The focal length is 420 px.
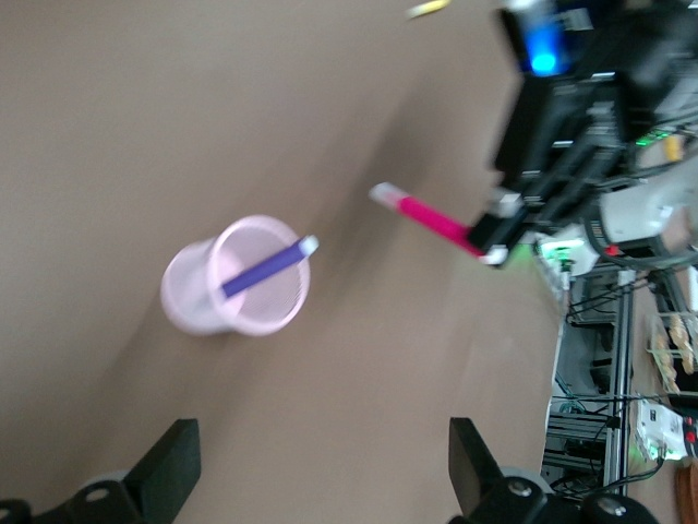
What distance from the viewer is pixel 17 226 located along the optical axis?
1.019ft

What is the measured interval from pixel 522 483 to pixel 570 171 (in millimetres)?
279

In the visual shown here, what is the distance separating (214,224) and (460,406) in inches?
19.15

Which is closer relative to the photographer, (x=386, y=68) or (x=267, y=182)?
(x=267, y=182)

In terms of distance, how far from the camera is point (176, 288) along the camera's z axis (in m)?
0.363

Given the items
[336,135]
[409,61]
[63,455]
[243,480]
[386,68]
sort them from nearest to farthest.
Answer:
[63,455] < [243,480] < [336,135] < [386,68] < [409,61]

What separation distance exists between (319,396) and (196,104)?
341mm

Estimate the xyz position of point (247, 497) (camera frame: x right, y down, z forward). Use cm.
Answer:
(-10.1, 22.1, 40.3)

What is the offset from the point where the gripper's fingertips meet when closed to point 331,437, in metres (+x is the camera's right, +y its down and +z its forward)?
(-0.014, 0.134, 0.323)

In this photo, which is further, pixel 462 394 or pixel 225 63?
pixel 462 394

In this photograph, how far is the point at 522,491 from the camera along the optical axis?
0.101m

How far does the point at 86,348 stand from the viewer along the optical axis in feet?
1.080

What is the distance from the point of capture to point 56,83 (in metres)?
0.343

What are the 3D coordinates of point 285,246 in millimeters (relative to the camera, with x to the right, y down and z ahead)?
(-58, -18, 367)

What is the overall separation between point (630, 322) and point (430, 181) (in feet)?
4.152

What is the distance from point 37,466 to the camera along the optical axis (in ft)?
0.976

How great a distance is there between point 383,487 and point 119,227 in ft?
1.409

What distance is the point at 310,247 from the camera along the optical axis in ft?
1.190

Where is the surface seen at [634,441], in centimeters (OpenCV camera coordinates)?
(93.5, 57.9, 138.8)

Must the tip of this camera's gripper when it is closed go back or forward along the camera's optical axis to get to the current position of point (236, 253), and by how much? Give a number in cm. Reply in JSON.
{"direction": "forward", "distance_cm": 20.1}

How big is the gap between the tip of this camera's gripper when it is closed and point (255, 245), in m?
0.226

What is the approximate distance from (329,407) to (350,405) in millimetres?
33

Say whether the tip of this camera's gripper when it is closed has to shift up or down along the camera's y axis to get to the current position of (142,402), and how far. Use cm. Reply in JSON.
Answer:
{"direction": "down", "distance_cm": 5.1}

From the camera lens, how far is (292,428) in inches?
17.77

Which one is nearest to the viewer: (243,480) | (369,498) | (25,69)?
(25,69)

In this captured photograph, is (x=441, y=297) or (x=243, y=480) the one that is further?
(x=441, y=297)

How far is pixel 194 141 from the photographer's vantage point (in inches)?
16.63
